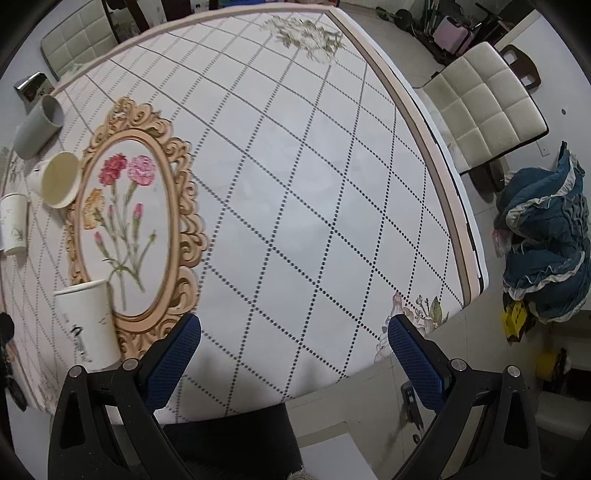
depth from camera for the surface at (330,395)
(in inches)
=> 35.6
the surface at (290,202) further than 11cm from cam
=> yes
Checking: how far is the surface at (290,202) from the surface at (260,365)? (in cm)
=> 17.5
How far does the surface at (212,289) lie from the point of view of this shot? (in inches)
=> 8.5
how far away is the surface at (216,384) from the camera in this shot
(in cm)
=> 20.5
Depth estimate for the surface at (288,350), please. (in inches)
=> 8.7
